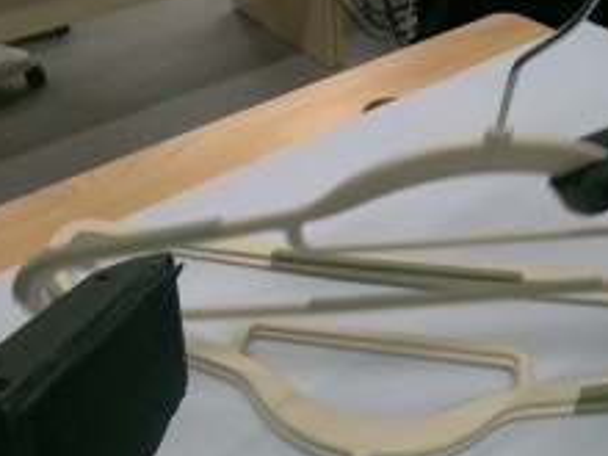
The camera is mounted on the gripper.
how far between point 451,449 and point 250,280
Measure in mm. Answer in JSON.
=> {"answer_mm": 155}
the depth at point 451,449? Measure in mm. Answer in JSON.
=> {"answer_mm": 267}
What's the camera depth reading for point 230,380? Measure in mm. Answer in JSON.
=> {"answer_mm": 310}
